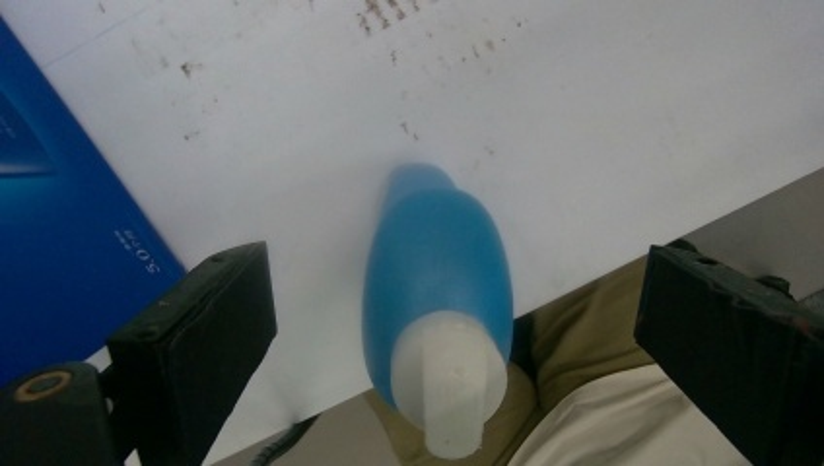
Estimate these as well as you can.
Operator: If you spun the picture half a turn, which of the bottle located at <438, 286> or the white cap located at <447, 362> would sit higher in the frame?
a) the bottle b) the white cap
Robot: b
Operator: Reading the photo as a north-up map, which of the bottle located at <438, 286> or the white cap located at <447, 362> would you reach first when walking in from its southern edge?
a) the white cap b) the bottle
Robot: a
